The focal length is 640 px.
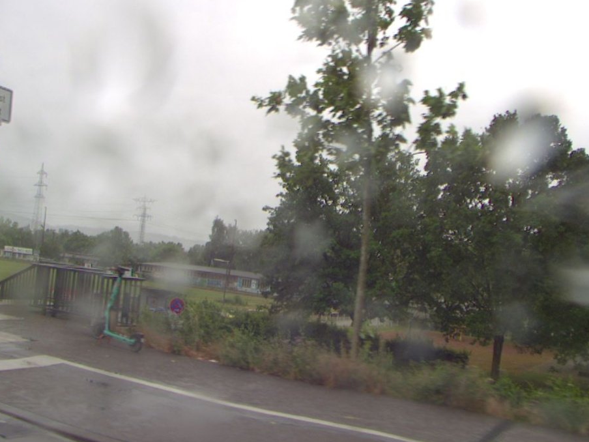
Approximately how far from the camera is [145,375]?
26.1 feet

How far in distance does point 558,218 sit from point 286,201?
14488 mm

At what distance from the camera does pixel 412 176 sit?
3926 cm

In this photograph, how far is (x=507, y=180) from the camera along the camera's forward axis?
35155 mm

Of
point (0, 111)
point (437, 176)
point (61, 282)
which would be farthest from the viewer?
point (437, 176)

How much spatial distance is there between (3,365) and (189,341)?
16.5 ft

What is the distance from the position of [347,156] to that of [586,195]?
2570cm

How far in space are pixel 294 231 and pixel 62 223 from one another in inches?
979

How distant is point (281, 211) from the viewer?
37.9 metres

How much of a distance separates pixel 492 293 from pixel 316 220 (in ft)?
33.5

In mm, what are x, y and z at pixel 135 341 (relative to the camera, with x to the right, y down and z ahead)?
(-2440, 1778, 9574)

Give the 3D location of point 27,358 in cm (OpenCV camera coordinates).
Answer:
(-361, 177, 832)

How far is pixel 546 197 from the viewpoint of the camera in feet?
104

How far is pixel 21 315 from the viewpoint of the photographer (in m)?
12.6

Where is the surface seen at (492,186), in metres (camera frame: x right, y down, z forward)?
(12.13, -2.00, 40.94)

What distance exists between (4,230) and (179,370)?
509cm

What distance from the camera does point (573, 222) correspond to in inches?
1355

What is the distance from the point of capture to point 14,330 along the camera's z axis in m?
10.7

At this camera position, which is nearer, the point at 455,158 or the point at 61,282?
the point at 455,158

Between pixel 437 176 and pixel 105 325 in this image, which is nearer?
pixel 105 325

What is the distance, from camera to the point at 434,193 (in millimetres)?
36560

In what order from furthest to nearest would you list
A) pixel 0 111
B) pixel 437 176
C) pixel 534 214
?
pixel 437 176 > pixel 534 214 > pixel 0 111

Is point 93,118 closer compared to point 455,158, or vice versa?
point 455,158
